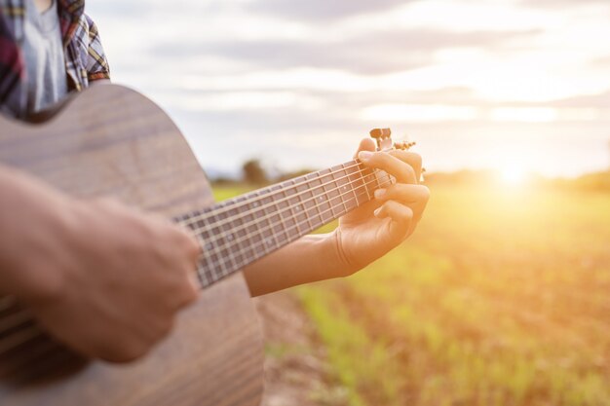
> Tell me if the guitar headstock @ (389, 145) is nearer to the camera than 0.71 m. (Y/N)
N
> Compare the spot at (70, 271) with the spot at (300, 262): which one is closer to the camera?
the spot at (70, 271)
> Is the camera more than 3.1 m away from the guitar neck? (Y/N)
N
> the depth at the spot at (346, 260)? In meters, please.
roughly 1.45 m
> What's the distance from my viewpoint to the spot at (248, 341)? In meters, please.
roughly 1.19 m
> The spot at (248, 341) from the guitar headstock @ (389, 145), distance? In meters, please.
roughly 0.43 m
